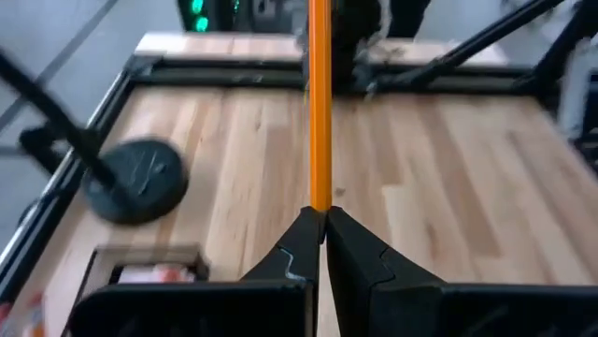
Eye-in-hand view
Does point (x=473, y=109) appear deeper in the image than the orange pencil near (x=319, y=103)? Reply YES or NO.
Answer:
YES.
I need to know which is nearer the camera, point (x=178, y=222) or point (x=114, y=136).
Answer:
point (x=178, y=222)
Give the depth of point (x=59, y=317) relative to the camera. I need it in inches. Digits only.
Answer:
11.9
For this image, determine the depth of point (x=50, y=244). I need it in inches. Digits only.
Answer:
13.7
